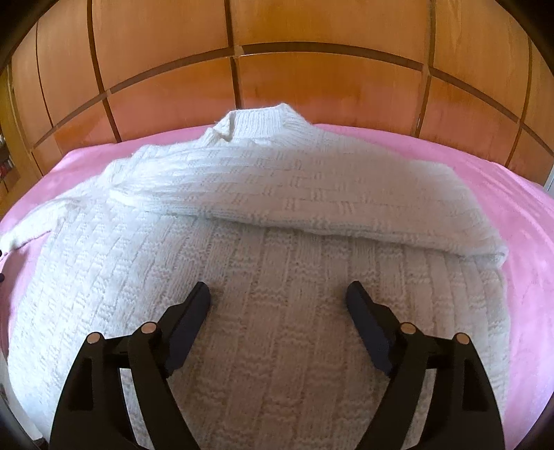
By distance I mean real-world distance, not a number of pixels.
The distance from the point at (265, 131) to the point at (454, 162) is 31.0 centimetres.
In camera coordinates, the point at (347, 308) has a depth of 10.5 centimetres.
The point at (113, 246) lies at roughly 13.9 centimetres from the camera.
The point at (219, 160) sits 19.3 centimetres from the camera.
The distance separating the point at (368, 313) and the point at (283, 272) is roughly 5.6 centimetres.
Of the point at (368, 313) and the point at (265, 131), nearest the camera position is the point at (368, 313).
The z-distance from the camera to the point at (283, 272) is 12.4 centimetres.
